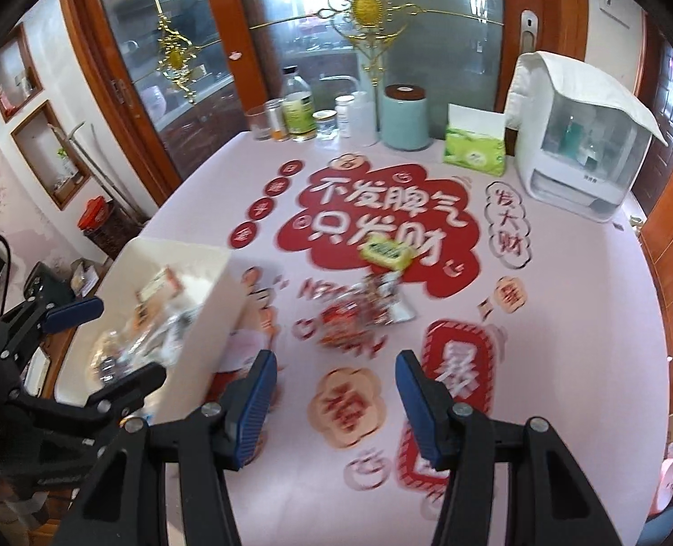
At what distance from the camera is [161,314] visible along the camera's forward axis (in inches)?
11.95

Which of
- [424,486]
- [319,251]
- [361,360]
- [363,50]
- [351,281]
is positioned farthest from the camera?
[363,50]

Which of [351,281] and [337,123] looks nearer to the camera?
[351,281]

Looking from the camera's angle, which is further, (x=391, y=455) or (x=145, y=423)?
(x=391, y=455)

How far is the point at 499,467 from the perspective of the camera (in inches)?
7.98

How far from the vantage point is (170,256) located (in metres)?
0.375

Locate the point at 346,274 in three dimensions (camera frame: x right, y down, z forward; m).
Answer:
(0.013, 0.002, 0.374)

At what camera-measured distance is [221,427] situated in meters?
0.069

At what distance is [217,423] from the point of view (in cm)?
6.9

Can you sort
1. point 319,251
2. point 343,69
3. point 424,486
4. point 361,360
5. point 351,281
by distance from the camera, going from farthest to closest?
point 343,69, point 319,251, point 351,281, point 361,360, point 424,486

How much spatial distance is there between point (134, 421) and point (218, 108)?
1.667m

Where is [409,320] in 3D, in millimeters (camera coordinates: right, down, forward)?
(88, 57, 323)

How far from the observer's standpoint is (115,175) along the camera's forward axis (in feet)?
3.521

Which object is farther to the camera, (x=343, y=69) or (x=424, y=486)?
(x=343, y=69)

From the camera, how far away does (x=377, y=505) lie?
0.205 m

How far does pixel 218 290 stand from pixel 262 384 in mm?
224

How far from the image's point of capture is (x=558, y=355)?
0.259 meters

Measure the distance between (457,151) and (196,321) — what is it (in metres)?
0.522

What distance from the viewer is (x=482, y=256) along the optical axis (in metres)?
0.362

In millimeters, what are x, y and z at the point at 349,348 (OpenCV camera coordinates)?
(15, 88, 313)

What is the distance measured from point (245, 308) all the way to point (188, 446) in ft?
1.044

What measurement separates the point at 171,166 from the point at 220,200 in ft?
2.558

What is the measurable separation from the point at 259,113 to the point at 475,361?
696mm
